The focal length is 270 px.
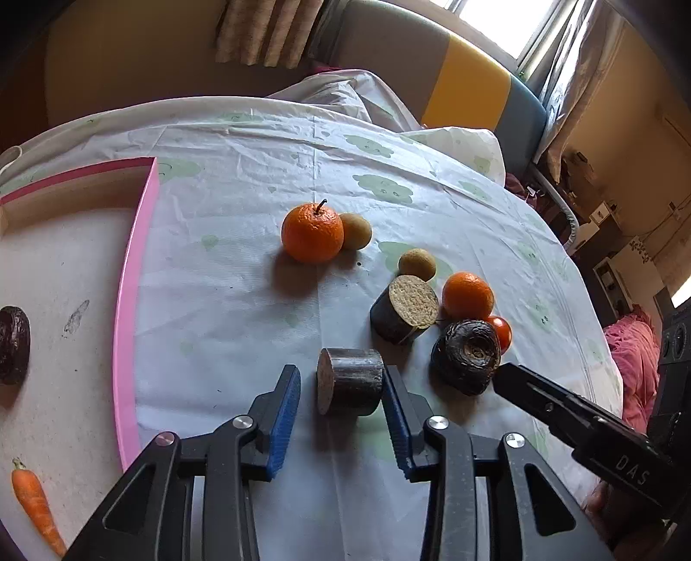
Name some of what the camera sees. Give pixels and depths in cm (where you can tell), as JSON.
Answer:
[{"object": "pink-rimmed tray", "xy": [130, 302], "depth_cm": 10.0}, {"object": "dark fruit", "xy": [13, 345]}, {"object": "carrot", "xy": [37, 505]}]

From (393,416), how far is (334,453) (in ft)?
0.139

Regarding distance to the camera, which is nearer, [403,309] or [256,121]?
[403,309]

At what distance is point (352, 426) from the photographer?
12.1cm

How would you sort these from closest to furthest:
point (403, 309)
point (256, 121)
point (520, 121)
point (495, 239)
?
point (403, 309)
point (256, 121)
point (495, 239)
point (520, 121)

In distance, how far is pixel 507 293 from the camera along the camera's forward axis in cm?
23.0

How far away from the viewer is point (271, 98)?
0.477 metres

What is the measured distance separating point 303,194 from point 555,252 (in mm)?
466

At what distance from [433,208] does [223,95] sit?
951mm

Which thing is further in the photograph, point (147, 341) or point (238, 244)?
point (238, 244)

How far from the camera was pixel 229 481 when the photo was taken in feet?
0.176

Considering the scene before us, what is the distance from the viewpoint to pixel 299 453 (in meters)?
0.106

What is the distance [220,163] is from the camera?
0.191m

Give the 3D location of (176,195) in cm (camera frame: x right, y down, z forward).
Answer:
(-12.2, -8.0, 16.0)

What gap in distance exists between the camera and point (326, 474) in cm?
10.4

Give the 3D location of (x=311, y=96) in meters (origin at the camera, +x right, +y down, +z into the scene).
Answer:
(-0.065, -0.472, 0.477)

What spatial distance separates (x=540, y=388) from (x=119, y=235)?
0.267 metres

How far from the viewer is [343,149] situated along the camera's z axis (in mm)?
261
